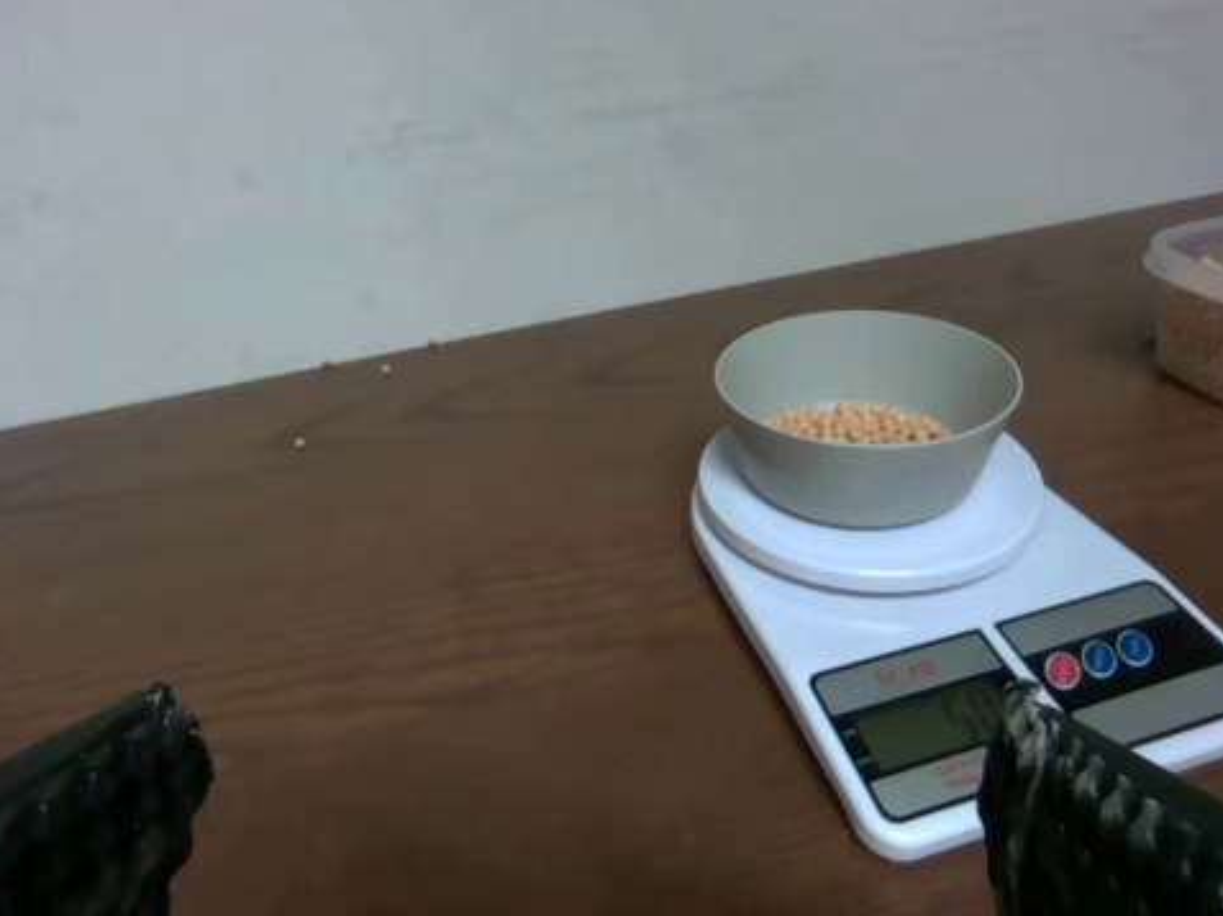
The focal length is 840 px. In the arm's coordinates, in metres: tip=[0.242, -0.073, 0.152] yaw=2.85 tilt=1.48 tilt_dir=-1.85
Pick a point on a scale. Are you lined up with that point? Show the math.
Scale: at (908, 617)
Going straight down, the gripper lands: below the image
Gap right in the image ≈ 0.099 m
Gap up in the image ≈ 0.164 m
Image right, in the arm's axes = (cos(yaw), sin(yaw)) = (cos(2.85), sin(2.85)) = (-0.958, 0.287)
Image up, in the arm's axes = (-sin(yaw), cos(yaw)) = (-0.287, -0.958)
Move = gap right × image right + gap up × image up = 0.099 × (-0.958, 0.287) + 0.164 × (-0.287, -0.958) = (-0.142, -0.129) m
New position = tip + move = (0.242, -0.073) + (-0.142, -0.129) = (0.100, -0.202) m
Distance to move = √((-0.142)² + (-0.129)²) = 0.192 m
Lined up (within 0.02 m)? 0.192 ≥ 0.02, so no
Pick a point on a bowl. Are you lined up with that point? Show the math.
Bowl: at (908, 363)
Going straight down, the gripper lands: below the image
Gap right in the image ≈ 0.131 m
Gap up in the image ≈ 0.280 m
Image right, in the arm's axes = (cos(yaw), sin(yaw)) = (cos(2.85), sin(2.85)) = (-0.958, 0.287)
Image up, in the arm's axes = (-sin(yaw), cos(yaw)) = (-0.287, -0.958)
Move = gap right × image right + gap up × image up = 0.131 × (-0.958, 0.287) + 0.280 × (-0.287, -0.958) = (-0.206, -0.231) m
New position = tip + move = (0.242, -0.073) + (-0.206, -0.231) = (0.036, -0.304) m
Distance to move = √((-0.206)² + (-0.231)²) = 0.310 m
Lined up (within 0.02 m)? 0.310 ≥ 0.02, so no
